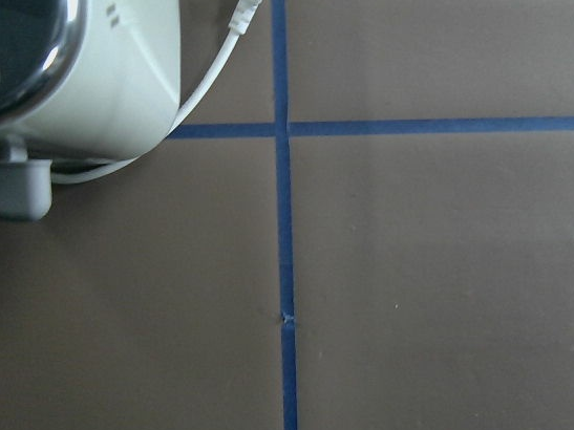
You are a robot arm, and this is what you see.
what is distance of the spot at pixel (112, 174) to the camera
1. 339 millimetres 2. 1240 millimetres 3. 648 millimetres 4. 2371 millimetres
1
Tell me how far into the scene the spot at pixel (442, 178) sits, measured from the camera.
1. 180 millimetres 2. 343 millimetres 3. 95 millimetres 4. 50 millimetres
2
Tell me the distance between the camera and the spot at pixel (247, 306).
1. 216 millimetres 2. 344 millimetres
2
How far is the spot at pixel (362, 52) from me, looking through this camera?
1. 339 millimetres 2. 584 millimetres
1
how far the spot at pixel (247, 306) from the spot at pixel (242, 324)
1. 47 millimetres 2. 25 millimetres 3. 13 millimetres
3
Give me the range from the camera to the spot at pixel (511, 106).
1. 342 millimetres 2. 73 millimetres 3. 122 millimetres 4. 204 millimetres
1
Tell me how far into the scene the spot at pixel (242, 324) sits, measured from the camera.
1. 482 millimetres 2. 676 millimetres 3. 344 millimetres
3
